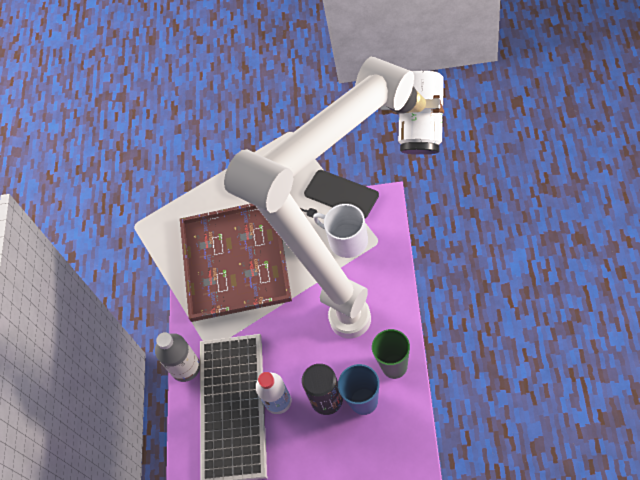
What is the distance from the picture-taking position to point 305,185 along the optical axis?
203.7 centimetres

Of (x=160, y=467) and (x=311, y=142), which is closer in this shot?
(x=311, y=142)

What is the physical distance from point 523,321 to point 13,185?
6.068 feet

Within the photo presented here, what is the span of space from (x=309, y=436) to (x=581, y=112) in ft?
5.74

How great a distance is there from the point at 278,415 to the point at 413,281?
0.40 meters

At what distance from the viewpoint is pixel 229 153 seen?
3.13 metres

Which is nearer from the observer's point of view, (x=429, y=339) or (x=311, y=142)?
(x=311, y=142)

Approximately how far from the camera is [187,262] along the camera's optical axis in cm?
196.7

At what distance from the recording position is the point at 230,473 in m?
1.72

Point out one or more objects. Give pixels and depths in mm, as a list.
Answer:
- keyboard (232, 409): 1786 mm
- tray (232, 262): 1963 mm

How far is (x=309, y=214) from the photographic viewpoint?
199.4 centimetres

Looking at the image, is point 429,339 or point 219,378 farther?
point 429,339

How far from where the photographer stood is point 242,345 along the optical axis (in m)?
1.85

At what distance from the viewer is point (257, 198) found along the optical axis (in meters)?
1.20

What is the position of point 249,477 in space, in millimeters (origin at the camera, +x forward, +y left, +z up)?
(1716, 136, -459)

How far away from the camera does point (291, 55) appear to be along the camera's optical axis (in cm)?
330.6

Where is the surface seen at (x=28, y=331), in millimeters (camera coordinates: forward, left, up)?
(1974, 648, -204)

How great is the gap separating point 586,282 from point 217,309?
4.306 feet
